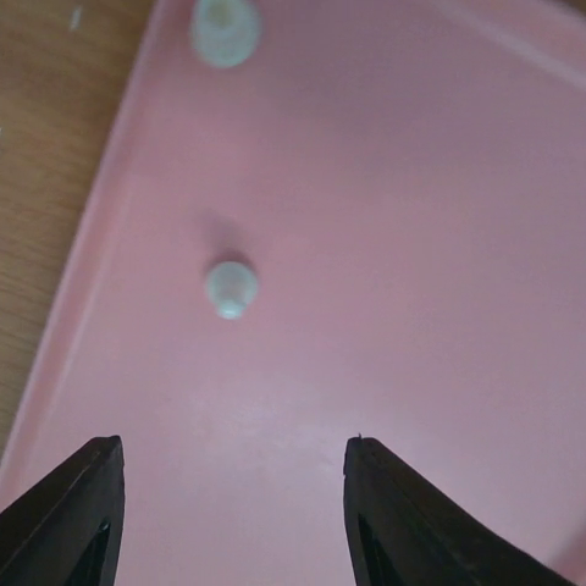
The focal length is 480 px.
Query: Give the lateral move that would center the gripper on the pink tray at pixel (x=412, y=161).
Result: Roughly 2.1 inches to the right.
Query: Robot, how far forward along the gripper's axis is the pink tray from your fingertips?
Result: Approx. 2.9 inches.
